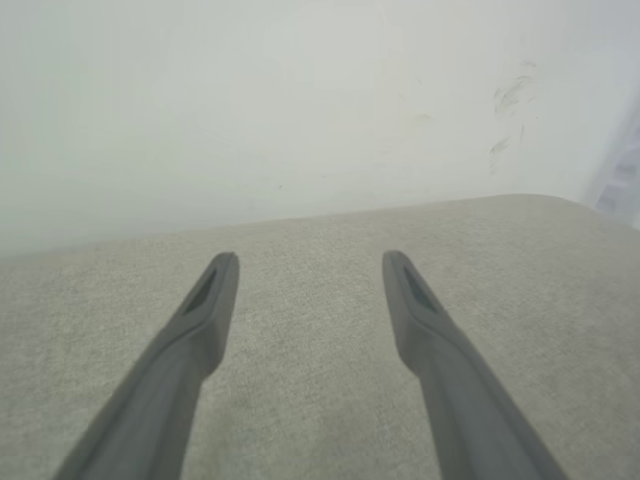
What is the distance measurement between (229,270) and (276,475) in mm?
102

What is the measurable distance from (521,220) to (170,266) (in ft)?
1.212

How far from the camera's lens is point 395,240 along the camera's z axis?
334mm

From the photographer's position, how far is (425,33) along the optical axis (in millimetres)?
502

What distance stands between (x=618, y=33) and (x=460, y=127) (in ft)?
1.275

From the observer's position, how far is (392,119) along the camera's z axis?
548 millimetres

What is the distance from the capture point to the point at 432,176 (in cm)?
64.4

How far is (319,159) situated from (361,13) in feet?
0.630

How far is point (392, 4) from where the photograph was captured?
1.514ft

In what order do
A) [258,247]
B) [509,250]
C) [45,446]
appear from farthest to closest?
[509,250], [258,247], [45,446]

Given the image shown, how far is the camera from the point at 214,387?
17.8cm

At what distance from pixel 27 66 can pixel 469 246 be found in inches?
17.64

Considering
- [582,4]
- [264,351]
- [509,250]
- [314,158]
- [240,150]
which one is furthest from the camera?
[582,4]

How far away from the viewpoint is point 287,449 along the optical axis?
156 millimetres

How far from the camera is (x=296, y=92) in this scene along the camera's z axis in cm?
46.3

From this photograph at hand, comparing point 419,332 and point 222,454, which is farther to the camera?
point 222,454

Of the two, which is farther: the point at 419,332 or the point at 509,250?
the point at 509,250

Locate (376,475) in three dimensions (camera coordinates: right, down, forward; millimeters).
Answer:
(23, 97, 151)

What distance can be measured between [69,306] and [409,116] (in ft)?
1.649

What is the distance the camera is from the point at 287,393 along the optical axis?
0.180 meters

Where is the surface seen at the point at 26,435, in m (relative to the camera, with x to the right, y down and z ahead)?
(-0.121, 0.081, 0.147)

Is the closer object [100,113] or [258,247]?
[258,247]

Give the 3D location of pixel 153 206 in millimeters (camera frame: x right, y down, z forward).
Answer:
(-205, -43, 450)
